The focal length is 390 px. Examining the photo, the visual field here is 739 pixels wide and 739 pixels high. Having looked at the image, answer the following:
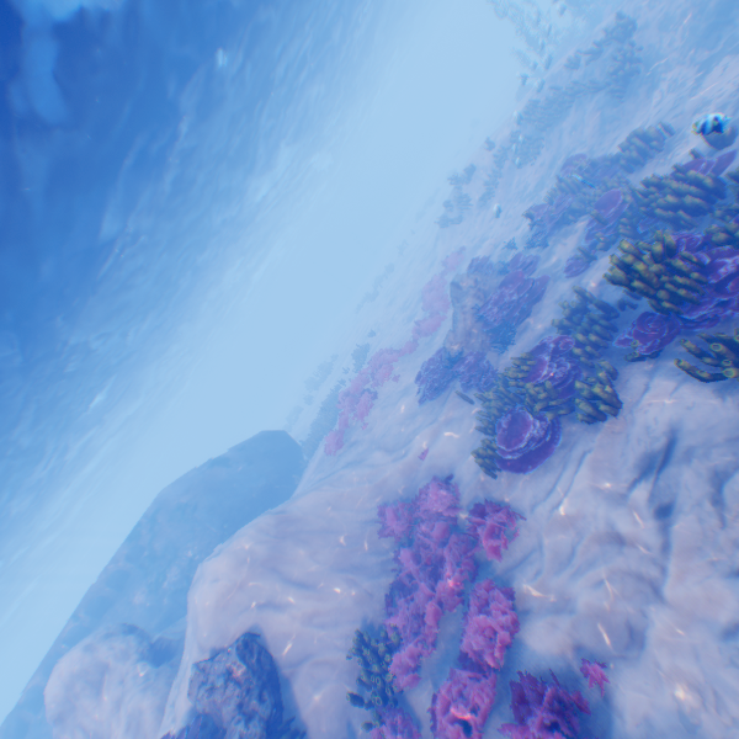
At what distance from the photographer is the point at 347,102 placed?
39.7 m

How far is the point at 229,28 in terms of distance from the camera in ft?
43.8

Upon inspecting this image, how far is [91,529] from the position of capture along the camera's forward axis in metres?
58.2

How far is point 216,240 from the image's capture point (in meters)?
26.8

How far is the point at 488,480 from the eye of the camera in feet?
31.5

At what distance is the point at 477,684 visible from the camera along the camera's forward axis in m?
6.43

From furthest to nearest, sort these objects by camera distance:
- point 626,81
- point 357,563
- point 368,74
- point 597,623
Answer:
point 368,74
point 626,81
point 357,563
point 597,623

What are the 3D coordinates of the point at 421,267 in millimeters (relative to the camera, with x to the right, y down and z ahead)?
(3919, -7549, 29550)

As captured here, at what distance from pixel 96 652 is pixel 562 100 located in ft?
92.0

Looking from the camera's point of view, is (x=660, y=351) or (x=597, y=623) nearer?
(x=597, y=623)

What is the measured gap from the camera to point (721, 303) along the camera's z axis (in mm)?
6275

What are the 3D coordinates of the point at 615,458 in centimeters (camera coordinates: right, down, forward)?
(442, 161, 700)

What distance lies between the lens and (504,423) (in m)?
9.29

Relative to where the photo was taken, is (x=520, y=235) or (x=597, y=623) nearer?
(x=597, y=623)

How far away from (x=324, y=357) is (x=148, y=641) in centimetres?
3576

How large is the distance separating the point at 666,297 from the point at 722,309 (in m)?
0.90

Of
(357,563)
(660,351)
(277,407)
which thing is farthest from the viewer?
(277,407)

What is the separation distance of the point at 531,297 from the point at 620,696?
9.80 m

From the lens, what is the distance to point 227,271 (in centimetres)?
3587

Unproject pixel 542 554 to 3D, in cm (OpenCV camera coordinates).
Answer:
(321, 344, 719)

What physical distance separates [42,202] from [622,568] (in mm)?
14965

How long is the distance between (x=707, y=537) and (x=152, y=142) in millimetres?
17151

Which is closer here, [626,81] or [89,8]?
[89,8]
